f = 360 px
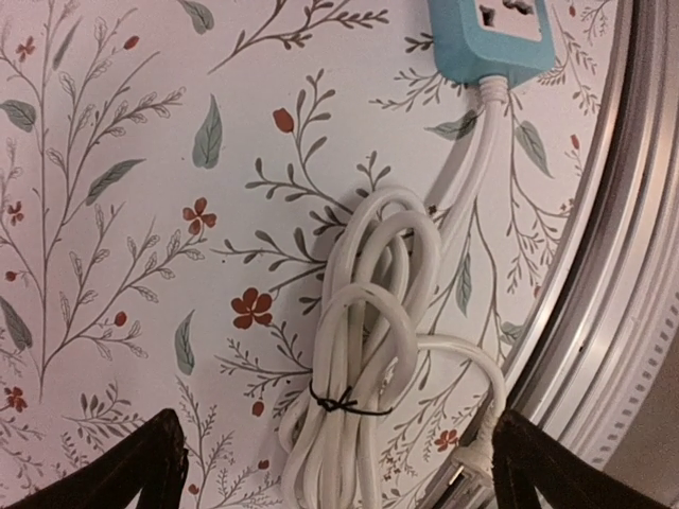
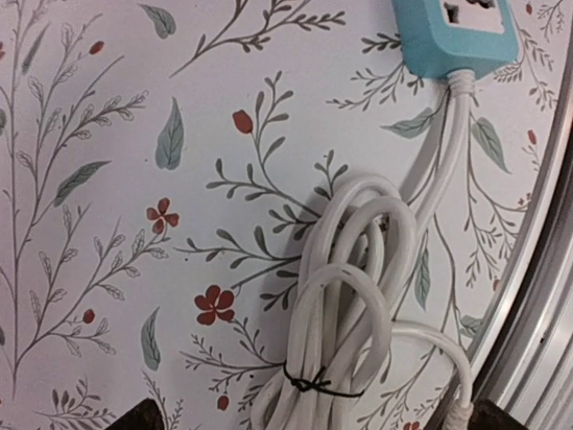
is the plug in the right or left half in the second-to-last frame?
Right.
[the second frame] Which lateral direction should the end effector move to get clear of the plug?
Left.
